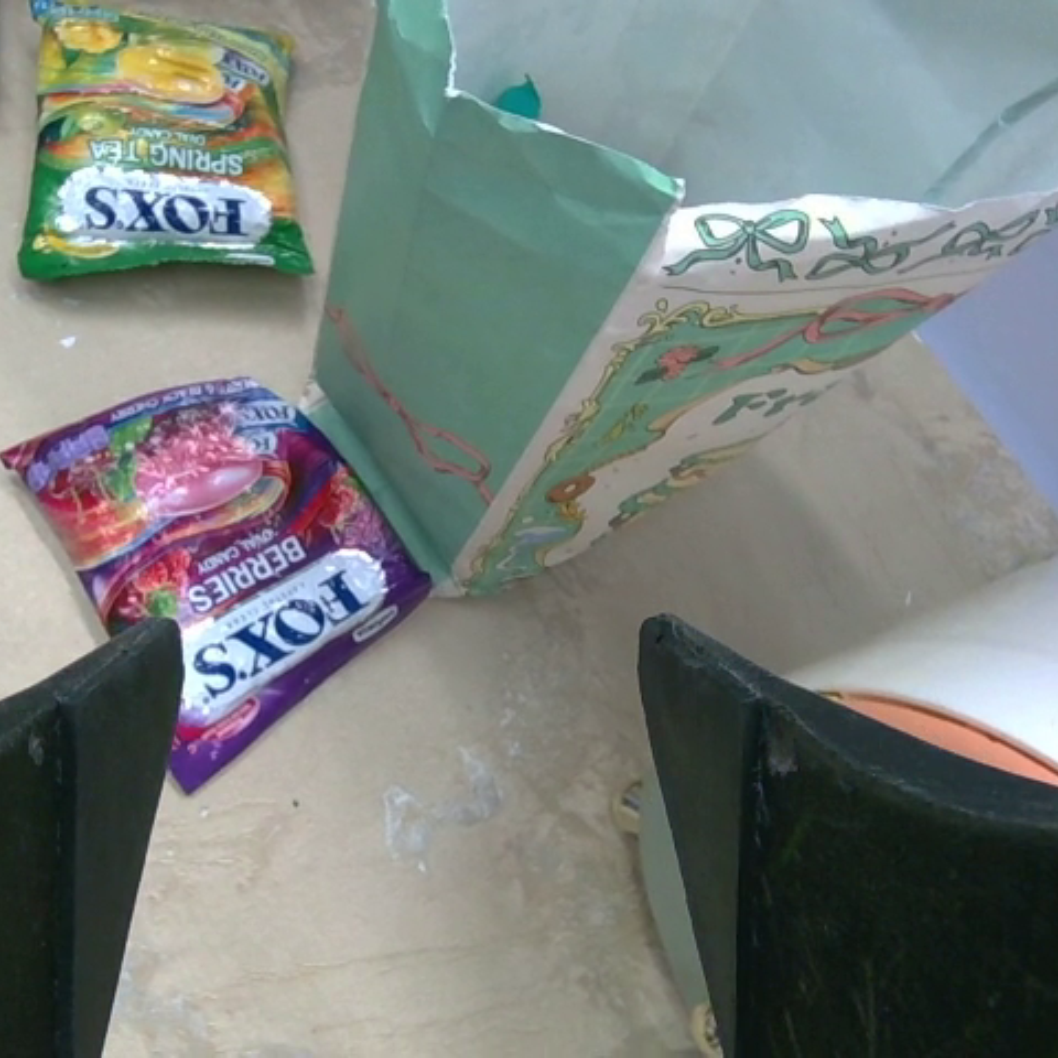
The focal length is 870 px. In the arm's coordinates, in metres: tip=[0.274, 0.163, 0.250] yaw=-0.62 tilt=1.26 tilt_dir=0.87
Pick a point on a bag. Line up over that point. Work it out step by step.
Bag: pixel (565, 329)
Spot straight below the gripper: (269, 770)
Gap right in the image ≈ 0.047 m
Gap up in the image ≈ 0.087 m
Image right, in the arm's axes = (cos(yaw), sin(yaw)) = (cos(-0.62), sin(-0.62)) = (0.814, -0.581)
Image up, in the arm's axes = (-sin(yaw), cos(yaw)) = (0.581, 0.814)
Move = gap right × image right + gap up × image up = 0.047 × (0.814, -0.581) + 0.087 × (0.581, 0.814) = (0.089, 0.044) m
New position = tip + move = (0.274, 0.163) + (0.089, 0.044) = (0.363, 0.207) m
Distance to move = √(0.089² + 0.044²) = 0.099 m
Already lined up (within 0.02 m)? 0.099 ≥ 0.02, so no
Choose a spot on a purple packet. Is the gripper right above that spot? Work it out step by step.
Purple packet: pixel (203, 508)
Spot straight below the gripper: (269, 770)
Gap right in the image ≈ -0.036 m
Gap up in the image ≈ 0.101 m
Image right, in the arm's axes = (cos(yaw), sin(yaw)) = (cos(-0.62), sin(-0.62)) = (0.814, -0.581)
Image up, in the arm's axes = (-sin(yaw), cos(yaw)) = (0.581, 0.814)
Move = gap right × image right + gap up × image up = -0.036 × (0.814, -0.581) + 0.101 × (0.581, 0.814) = (0.029, 0.103) m
New position = tip + move = (0.274, 0.163) + (0.029, 0.103) = (0.303, 0.266) m
Distance to move = √(0.029² + 0.103²) = 0.107 m
Lined up (within 0.02 m)? 0.107 ≥ 0.02, so no
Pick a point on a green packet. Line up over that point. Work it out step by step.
Green packet: pixel (164, 153)
Spot straight below the gripper: (269, 770)
Gap right in the image ≈ -0.070 m
Gap up in the image ≈ 0.284 m
Image right, in the arm's axes = (cos(yaw), sin(yaw)) = (cos(-0.62), sin(-0.62)) = (0.814, -0.581)
Image up, in the arm's axes = (-sin(yaw), cos(yaw)) = (0.581, 0.814)
Move = gap right × image right + gap up × image up = -0.070 × (0.814, -0.581) + 0.284 × (0.581, 0.814) = (0.108, 0.272) m
New position = tip + move = (0.274, 0.163) + (0.108, 0.272) = (0.382, 0.435) m
Distance to move = √(0.108² + 0.272²) = 0.293 m
Already lined up (within 0.02 m)? 0.293 ≥ 0.02, so no
